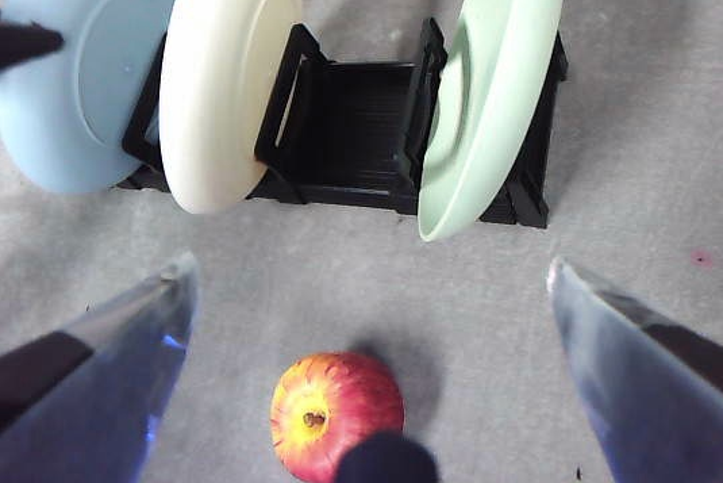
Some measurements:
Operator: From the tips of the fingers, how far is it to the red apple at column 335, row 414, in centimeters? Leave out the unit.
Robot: 21.8
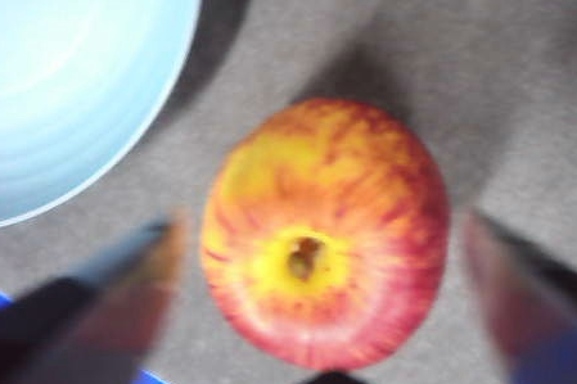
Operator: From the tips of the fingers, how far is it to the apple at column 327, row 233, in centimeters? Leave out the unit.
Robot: 0.3
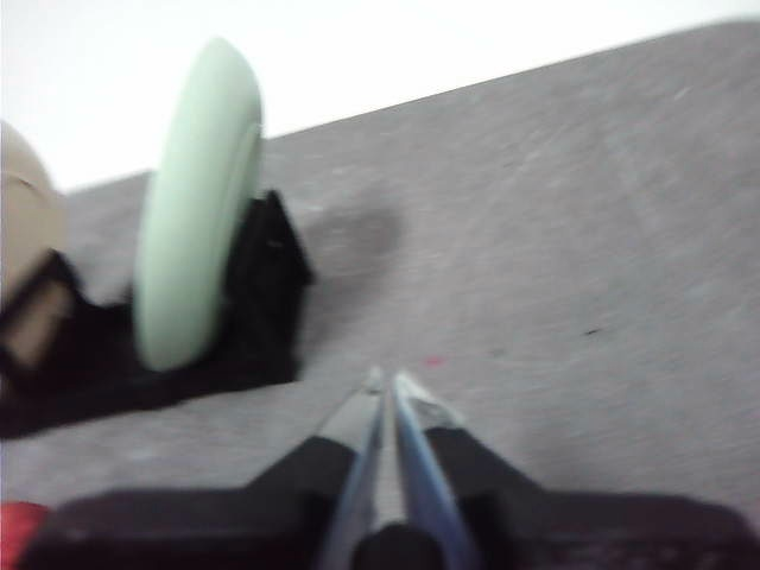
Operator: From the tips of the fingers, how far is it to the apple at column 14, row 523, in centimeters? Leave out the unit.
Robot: 17.5
